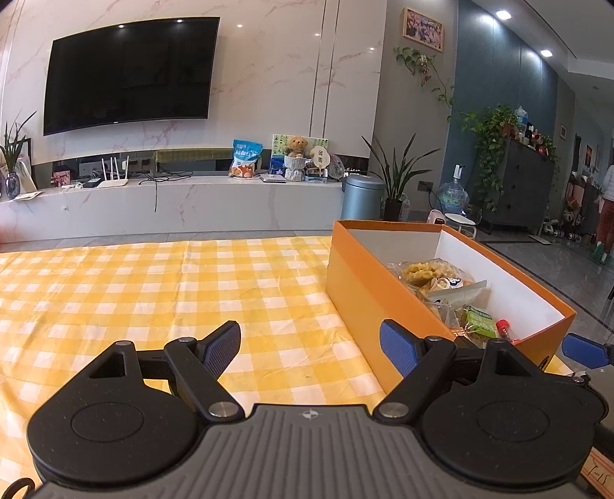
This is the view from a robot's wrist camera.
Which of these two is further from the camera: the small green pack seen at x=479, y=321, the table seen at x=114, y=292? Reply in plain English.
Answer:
Given the small green pack seen at x=479, y=321 and the table seen at x=114, y=292, the farther one from the lens is the table.
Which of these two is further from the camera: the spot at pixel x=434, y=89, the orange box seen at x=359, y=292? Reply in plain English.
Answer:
Given the spot at pixel x=434, y=89 and the orange box seen at x=359, y=292, the farther one from the lens is the spot at pixel x=434, y=89.
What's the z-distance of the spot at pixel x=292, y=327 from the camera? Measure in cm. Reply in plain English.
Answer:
In camera coordinates, the spot at pixel x=292, y=327 has a depth of 35.4 cm.
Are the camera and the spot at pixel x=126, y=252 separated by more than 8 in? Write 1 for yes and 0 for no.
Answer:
1
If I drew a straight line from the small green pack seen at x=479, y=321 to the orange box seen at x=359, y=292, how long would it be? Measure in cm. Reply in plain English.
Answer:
A straight line from the small green pack seen at x=479, y=321 to the orange box seen at x=359, y=292 would be 16.6 cm long.
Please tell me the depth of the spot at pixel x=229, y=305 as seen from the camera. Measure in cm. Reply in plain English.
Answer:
Looking through the camera, the spot at pixel x=229, y=305 is about 38.3 cm away.
